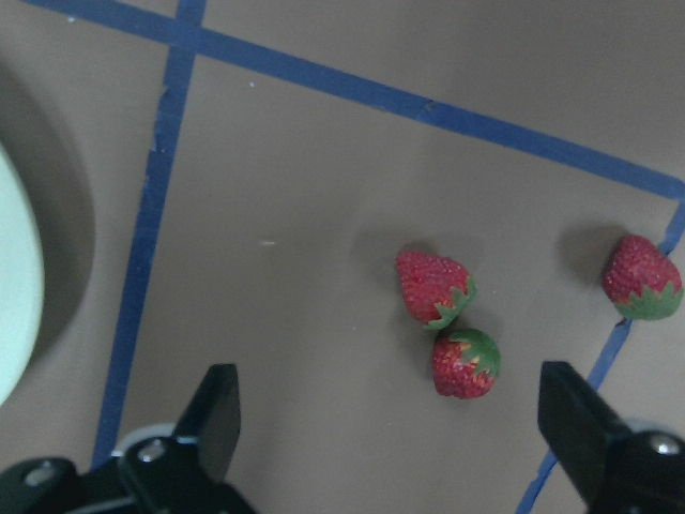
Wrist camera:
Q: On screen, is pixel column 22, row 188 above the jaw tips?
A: Yes.
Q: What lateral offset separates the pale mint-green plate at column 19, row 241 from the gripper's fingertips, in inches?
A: Something like 5.3 in left.
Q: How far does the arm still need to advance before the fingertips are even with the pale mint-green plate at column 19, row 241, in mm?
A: Approx. 32 mm.
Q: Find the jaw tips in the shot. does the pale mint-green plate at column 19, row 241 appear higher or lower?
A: The pale mint-green plate at column 19, row 241 is higher in the shot.
